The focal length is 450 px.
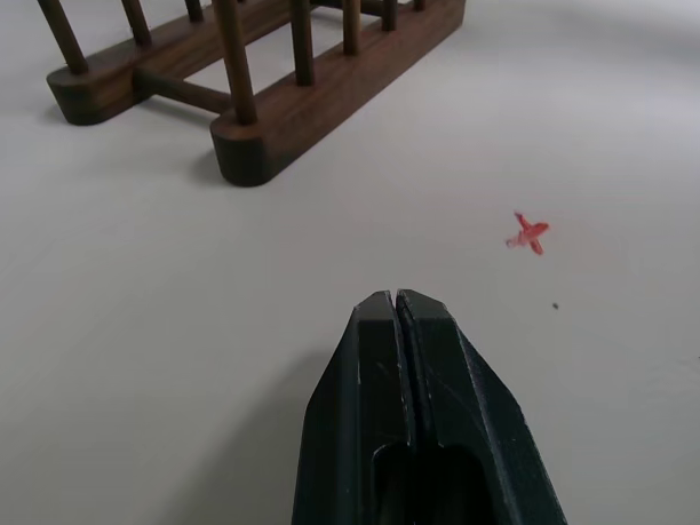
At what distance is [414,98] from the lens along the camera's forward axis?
0.224m

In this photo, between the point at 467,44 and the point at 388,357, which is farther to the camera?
the point at 467,44

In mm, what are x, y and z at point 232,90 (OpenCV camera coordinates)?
(-42, -61, 160)

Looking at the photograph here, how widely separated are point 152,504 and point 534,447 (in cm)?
8.0

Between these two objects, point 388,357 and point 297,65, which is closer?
point 388,357

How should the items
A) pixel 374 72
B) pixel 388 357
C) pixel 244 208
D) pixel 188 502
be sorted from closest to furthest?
pixel 388 357, pixel 188 502, pixel 244 208, pixel 374 72

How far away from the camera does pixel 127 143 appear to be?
0.198 metres

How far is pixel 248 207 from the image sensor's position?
16.7 centimetres

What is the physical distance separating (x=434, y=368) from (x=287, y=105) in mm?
140

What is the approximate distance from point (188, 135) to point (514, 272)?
0.150 m

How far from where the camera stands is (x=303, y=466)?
0.205ft

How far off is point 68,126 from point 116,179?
0.058 m

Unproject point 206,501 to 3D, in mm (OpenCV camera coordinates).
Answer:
(-31, 51, 96)

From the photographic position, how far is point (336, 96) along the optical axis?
195mm

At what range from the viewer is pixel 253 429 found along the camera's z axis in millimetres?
107

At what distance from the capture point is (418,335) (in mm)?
74

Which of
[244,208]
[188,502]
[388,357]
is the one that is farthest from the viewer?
[244,208]

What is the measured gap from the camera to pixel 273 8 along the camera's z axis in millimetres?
274

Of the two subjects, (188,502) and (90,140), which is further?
(90,140)

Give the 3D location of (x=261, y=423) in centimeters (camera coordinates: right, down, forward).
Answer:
(-2.1, 3.9, 10.8)

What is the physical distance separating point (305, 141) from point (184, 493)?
0.450 feet

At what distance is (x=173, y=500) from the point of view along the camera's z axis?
3.79 inches

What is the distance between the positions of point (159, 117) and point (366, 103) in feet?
0.323
